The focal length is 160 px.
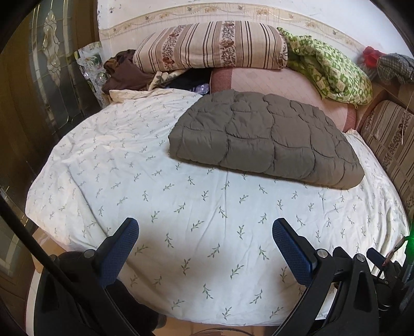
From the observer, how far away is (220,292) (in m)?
0.18

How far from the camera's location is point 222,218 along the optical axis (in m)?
0.27

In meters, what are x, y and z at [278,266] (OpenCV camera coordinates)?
(0.114, 0.148, 0.202)

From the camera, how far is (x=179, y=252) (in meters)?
0.22

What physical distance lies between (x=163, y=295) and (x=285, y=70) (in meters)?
0.92

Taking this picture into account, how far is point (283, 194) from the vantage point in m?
0.31

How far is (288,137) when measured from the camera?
299 millimetres

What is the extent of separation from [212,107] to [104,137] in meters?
0.38

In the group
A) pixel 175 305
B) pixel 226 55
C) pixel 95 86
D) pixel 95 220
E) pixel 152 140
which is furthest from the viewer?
pixel 95 86

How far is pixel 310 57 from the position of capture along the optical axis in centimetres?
47.8

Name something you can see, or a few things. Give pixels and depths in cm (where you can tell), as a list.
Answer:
- grey quilted padded garment (263,137): 30.4 cm
- pink cushion (279,83): 57.8 cm
- green patterned cloth (330,69)
- dark door (38,90)
- striped pillow (212,46): 53.3 cm

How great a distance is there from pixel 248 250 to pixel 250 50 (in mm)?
714

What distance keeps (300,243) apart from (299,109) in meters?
0.48

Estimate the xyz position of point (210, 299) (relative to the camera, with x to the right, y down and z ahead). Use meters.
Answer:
(0.007, 0.182, 0.176)

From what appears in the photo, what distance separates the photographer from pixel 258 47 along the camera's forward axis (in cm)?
49.1

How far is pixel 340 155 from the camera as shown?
11.50 inches

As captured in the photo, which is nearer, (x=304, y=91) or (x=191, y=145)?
(x=191, y=145)
